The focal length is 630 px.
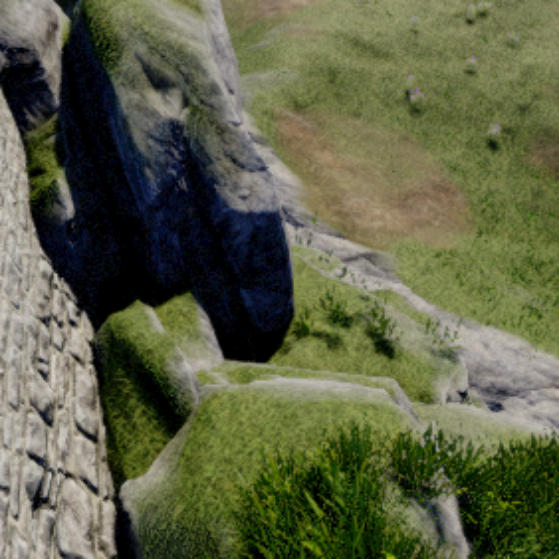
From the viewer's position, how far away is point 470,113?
95.6 feet

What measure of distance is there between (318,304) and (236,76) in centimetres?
571

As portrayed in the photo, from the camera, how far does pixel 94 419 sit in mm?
9331

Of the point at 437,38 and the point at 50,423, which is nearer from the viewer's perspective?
the point at 50,423

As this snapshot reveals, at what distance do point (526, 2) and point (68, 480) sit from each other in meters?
34.9

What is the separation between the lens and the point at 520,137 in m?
28.8

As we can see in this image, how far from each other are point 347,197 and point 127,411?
15371 millimetres

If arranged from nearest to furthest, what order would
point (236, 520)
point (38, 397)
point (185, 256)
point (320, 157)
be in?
point (236, 520)
point (38, 397)
point (185, 256)
point (320, 157)

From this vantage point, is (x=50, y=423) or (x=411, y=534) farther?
(x=50, y=423)

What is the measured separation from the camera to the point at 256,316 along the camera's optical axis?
43.7 ft

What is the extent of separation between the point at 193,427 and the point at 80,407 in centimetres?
167

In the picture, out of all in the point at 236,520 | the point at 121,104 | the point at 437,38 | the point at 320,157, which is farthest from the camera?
the point at 437,38

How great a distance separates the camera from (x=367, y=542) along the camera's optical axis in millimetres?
6510

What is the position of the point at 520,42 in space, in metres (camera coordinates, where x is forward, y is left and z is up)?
(32.62, -11.37, 11.72)

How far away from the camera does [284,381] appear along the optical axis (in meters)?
10.3

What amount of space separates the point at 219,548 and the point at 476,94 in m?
27.1

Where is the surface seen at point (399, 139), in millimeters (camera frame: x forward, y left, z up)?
(26893, -4663, 5844)

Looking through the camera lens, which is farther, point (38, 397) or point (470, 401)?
point (470, 401)

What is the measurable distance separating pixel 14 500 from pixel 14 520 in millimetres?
207

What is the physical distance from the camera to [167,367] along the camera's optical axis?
31.7ft

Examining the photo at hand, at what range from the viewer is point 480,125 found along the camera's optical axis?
28.8 m

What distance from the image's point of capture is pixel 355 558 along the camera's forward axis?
5973 mm

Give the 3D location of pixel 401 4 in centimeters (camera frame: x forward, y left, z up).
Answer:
(3368, -619, 1453)
